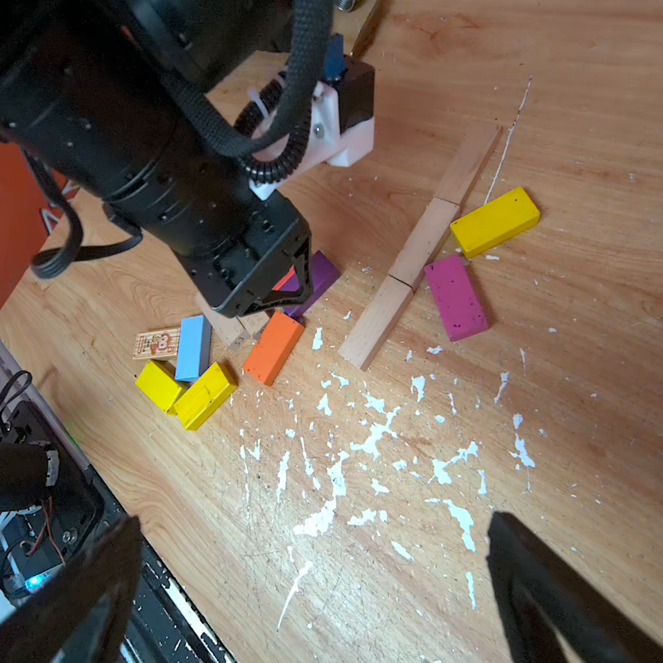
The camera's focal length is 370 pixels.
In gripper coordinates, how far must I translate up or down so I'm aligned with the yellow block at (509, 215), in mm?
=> It's 28 millimeters up.
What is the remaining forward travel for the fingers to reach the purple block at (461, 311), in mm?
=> About 195 millimeters, forward only.
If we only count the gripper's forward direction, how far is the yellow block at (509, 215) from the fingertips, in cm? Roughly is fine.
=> It's 24 centimeters.
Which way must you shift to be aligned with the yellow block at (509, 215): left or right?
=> I'd say right.
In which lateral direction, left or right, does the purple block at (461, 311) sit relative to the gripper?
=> That's right.
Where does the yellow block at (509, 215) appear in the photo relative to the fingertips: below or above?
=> In the photo, the yellow block at (509, 215) is above the fingertips.
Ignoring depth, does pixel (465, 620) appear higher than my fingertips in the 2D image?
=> No.
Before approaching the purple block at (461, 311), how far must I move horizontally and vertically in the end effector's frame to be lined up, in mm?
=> It's 109 millimeters right and 31 millimeters down.
